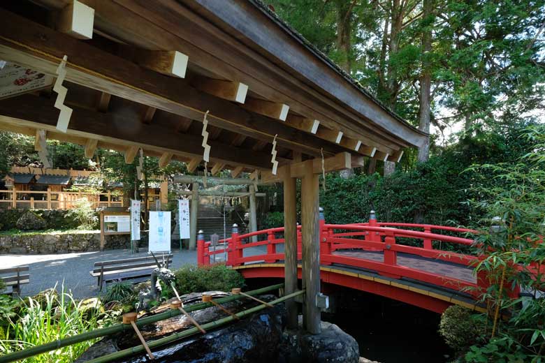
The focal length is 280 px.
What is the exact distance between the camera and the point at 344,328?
17.9 feet

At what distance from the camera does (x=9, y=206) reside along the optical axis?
15.1 m

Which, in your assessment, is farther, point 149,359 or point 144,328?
point 144,328

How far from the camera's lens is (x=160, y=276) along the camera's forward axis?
487 cm

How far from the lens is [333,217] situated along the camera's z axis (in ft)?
34.9

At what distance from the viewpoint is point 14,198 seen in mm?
15062

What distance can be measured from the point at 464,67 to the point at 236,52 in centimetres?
909

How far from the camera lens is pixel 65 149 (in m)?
18.8

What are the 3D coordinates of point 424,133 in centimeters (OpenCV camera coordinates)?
(221, -70, 402)

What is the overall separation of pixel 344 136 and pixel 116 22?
107 inches

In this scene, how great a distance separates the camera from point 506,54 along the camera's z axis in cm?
812

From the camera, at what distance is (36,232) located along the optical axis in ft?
45.6

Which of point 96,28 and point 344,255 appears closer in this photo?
point 96,28

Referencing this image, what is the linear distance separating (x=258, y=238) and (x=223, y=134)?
10.9 meters

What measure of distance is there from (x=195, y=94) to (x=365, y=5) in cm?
1115

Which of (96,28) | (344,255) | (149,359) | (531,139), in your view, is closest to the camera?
(96,28)

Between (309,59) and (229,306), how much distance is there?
3024mm

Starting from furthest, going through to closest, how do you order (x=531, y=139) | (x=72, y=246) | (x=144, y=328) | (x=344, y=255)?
(x=72, y=246) > (x=531, y=139) > (x=344, y=255) > (x=144, y=328)

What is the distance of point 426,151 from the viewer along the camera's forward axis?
386 inches

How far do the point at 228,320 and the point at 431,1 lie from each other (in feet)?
39.5

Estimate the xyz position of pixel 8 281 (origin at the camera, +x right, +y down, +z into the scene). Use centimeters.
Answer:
(-568, 216, 595)

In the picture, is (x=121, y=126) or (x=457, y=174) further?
(x=457, y=174)

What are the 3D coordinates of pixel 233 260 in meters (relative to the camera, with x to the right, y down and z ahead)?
(-0.96, 1.97, 6.85)
